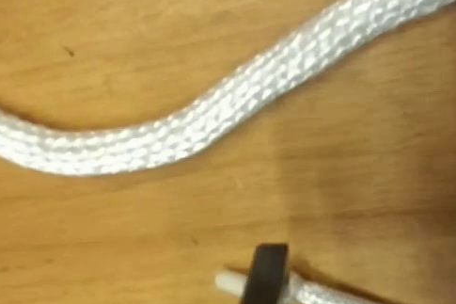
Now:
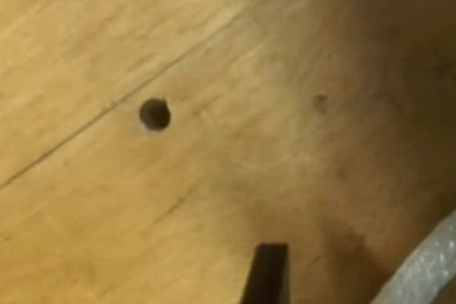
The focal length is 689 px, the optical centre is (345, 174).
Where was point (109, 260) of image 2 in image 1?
out of view
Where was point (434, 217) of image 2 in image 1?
out of view
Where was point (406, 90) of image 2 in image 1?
out of view
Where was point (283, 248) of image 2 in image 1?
on the gripper
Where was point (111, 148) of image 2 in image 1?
out of view
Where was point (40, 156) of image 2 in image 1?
out of view
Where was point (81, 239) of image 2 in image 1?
out of view
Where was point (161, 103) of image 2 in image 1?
out of view
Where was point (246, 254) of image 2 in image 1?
out of view
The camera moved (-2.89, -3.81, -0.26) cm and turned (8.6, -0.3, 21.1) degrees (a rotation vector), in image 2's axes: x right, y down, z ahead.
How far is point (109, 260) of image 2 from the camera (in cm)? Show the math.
Same point in image 1: out of view, so can't triangulate
Estimated depth ≈ 21.1 cm
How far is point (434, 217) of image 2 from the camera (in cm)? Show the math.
Same point in image 1: out of view, so can't triangulate
Estimated depth ≈ 19.6 cm
